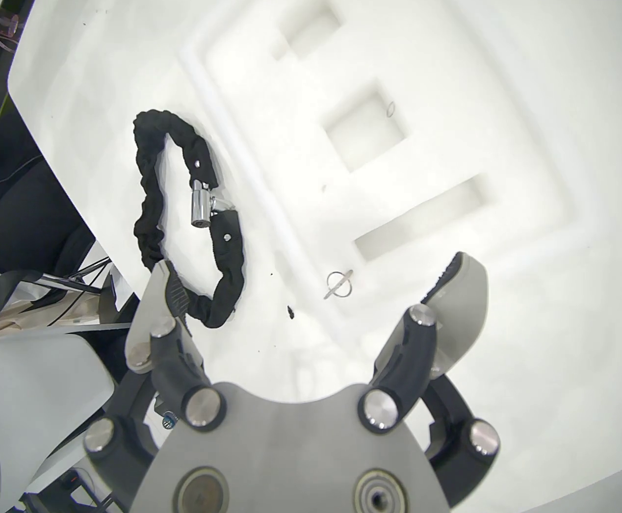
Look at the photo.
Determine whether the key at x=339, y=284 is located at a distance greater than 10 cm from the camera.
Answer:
yes
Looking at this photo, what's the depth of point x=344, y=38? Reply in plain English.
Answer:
The depth of point x=344, y=38 is 16.4 cm.
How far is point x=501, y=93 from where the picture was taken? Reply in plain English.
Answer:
The z-distance from the camera to point x=501, y=93 is 14.4 cm.
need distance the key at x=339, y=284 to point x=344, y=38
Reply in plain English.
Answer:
Between the key at x=339, y=284 and point x=344, y=38, the distance is 20.7 cm.
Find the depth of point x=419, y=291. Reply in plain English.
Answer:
Looking through the camera, point x=419, y=291 is about 18.6 cm away.
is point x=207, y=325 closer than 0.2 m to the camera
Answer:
no
